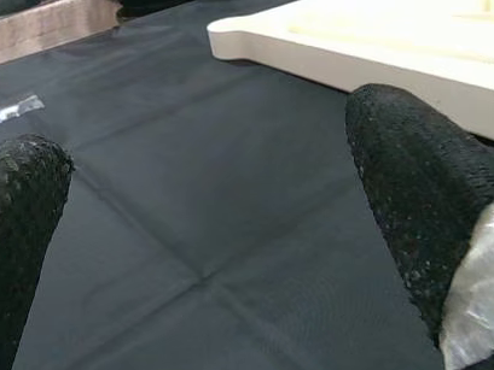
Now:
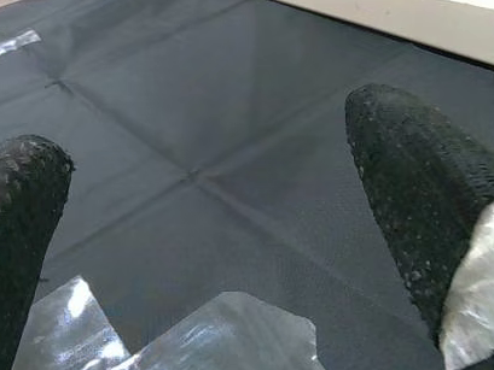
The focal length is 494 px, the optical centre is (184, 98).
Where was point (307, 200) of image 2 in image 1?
[326, 318]
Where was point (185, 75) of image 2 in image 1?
[192, 156]
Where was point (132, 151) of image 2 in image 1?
[139, 244]
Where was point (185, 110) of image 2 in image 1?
[193, 198]
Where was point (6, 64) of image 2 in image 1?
[8, 131]
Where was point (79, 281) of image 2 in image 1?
out of view
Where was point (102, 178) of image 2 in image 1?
[107, 277]
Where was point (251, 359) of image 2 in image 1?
out of view
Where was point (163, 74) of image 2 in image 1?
[170, 153]
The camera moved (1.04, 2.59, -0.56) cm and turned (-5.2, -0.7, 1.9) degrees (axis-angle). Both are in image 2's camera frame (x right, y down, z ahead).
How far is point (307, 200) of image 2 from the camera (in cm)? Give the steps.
In image 1: (326, 318)
Lens distortion: small
With the camera's turn undone = (326, 318) rotated by (5.2, 0.7, -1.9) degrees = (334, 262)
Shift in y = 262 − 200 = 62 px
Pixels from centre = 262 − 98 = 164 px
Depth = (focal length × move down − pixels from centre × move ahead) ÷ shift = (494 × 2.59 − 164 × (-0.56)) ÷ 62 = (1279.46 − (-91.84)) ÷ 62 = 1371.3 ÷ 62 = 22.1 cm
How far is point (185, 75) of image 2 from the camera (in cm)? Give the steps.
In image 1: (192, 156)
Lens distortion: small
With the camera's turn undone = (192, 156) rotated by (5.2, 0.7, -1.9) degrees = (199, 111)
Shift in y = 111 − 75 = 36 px
Pixels from centre = 111 − 98 = 13 px
Depth = (focal length × move down − pixels from centre × move ahead) ÷ shift = (494 × 2.59 − 13 × (-0.56)) ÷ 36 = (1279.46 − (-7.28)) ÷ 36 = 1286.74 ÷ 36 = 35.7 cm
